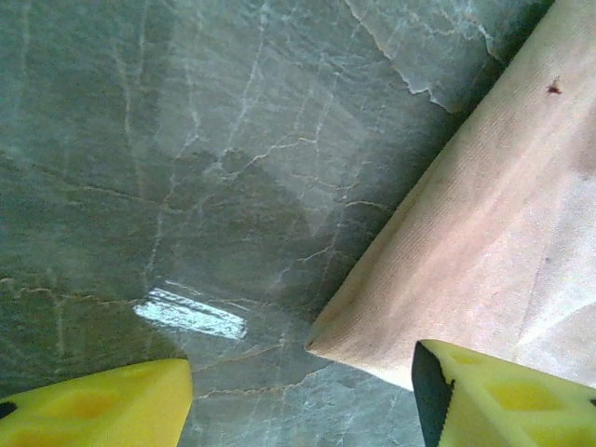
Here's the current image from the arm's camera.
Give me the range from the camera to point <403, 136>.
Somewhere near 9.6 centimeters.
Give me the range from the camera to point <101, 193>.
Somewhere near 6.7 centimeters.
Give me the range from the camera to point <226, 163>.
Somewhere near 7.6 centimeters.
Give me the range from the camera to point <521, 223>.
Somewhere near 11.9 centimeters.
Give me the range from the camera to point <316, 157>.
Somewhere near 8.6 centimeters.
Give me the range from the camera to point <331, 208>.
Somewhere near 9.4 centimeters.
